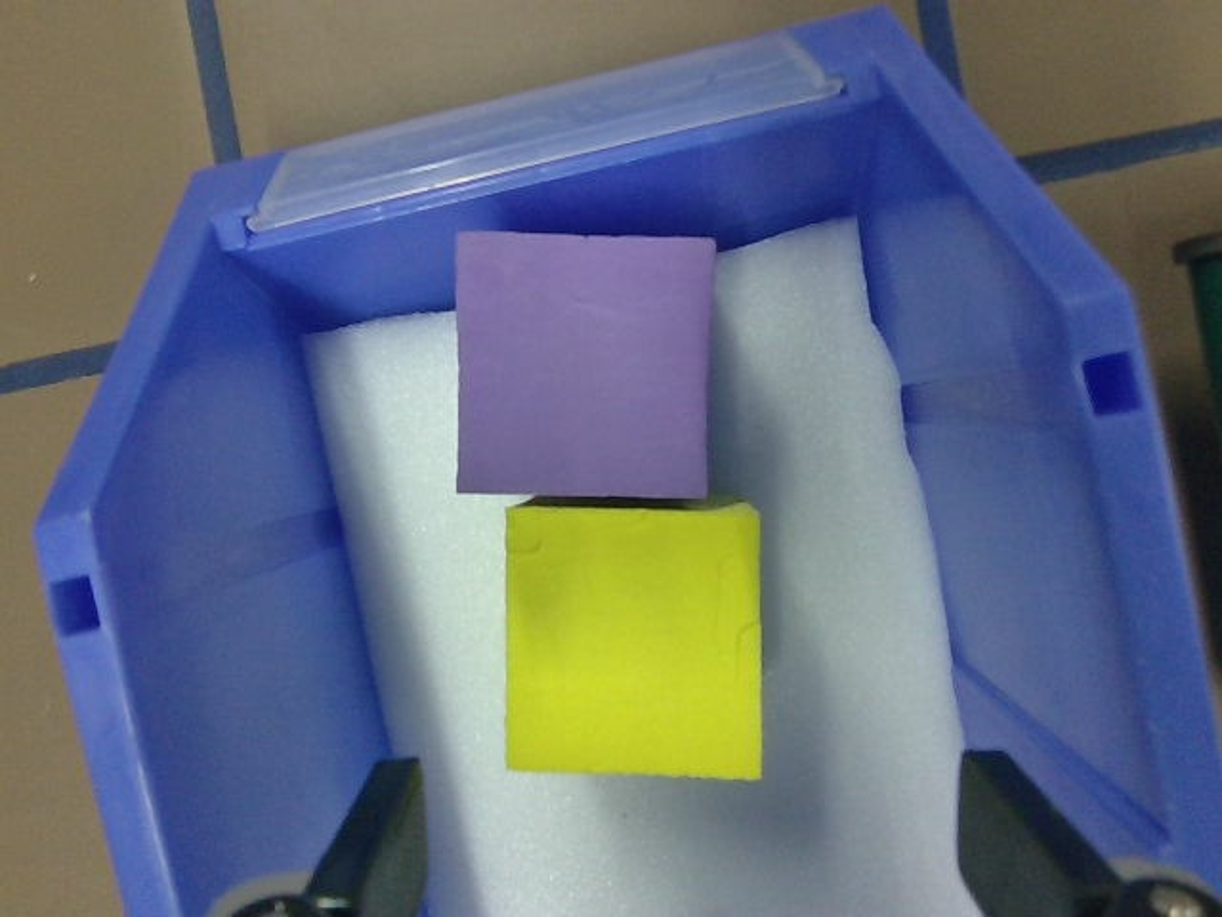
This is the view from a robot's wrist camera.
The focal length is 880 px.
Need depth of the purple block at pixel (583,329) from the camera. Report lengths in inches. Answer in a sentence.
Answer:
Measured from the camera, the purple block at pixel (583,329) is 8.0 in away.
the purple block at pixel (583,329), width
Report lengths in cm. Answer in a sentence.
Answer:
A grasp on the purple block at pixel (583,329) requires a jaw opening of about 5.7 cm.
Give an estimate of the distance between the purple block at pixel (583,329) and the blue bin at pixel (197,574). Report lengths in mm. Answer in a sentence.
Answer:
Taking depth into account, the purple block at pixel (583,329) and the blue bin at pixel (197,574) are 102 mm apart.
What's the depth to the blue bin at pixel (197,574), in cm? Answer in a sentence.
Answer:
Measured from the camera, the blue bin at pixel (197,574) is 19.5 cm away.
